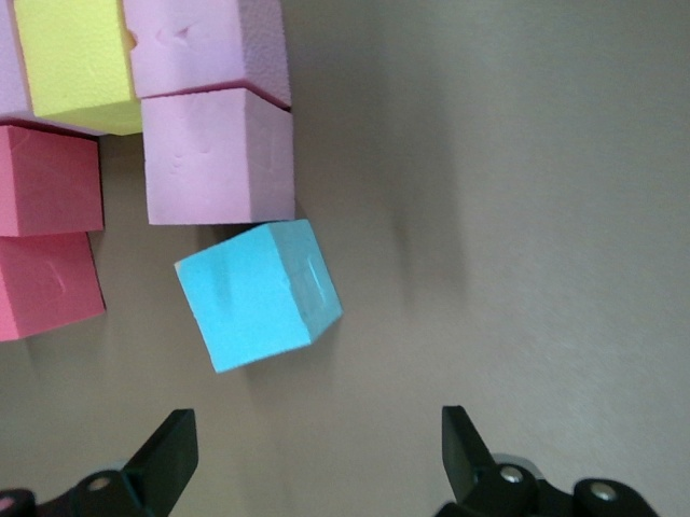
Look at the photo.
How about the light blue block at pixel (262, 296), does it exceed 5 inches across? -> No.
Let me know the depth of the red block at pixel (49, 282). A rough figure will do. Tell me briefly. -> 10 inches.
